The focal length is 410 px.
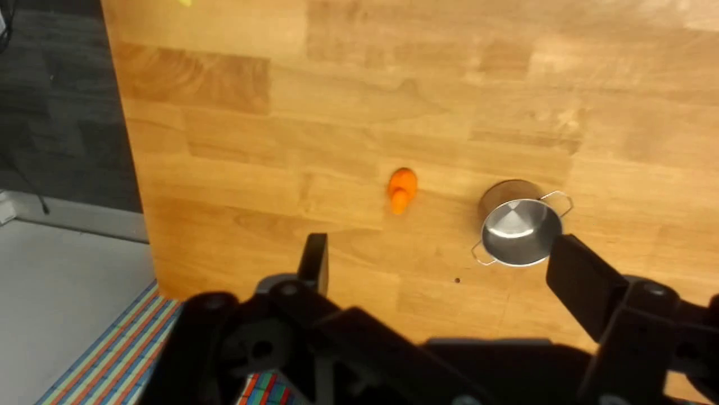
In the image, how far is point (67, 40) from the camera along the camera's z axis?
147.4 cm

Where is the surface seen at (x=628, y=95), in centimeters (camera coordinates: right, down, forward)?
(30.6, -12.4, 47.2)

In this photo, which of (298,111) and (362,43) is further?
(298,111)

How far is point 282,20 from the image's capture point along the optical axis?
0.51 meters

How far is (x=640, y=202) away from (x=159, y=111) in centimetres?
66.1

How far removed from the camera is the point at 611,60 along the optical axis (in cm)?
46.0

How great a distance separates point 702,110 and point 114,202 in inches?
76.27

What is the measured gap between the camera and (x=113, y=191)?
1739 millimetres

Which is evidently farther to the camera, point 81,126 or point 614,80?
point 81,126

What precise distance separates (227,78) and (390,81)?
21.9cm

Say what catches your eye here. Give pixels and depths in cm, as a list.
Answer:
- brown wooden table (337, 140): 56.2 cm

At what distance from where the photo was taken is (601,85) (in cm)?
47.2

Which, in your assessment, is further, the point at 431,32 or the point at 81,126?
the point at 81,126

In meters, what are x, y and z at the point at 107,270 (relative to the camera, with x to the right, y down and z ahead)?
(-0.968, 0.252, 1.574)

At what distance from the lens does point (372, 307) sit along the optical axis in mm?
679

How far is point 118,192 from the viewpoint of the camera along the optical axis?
1.73 m

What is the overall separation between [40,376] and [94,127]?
928mm

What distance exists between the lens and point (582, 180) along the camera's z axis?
524 millimetres
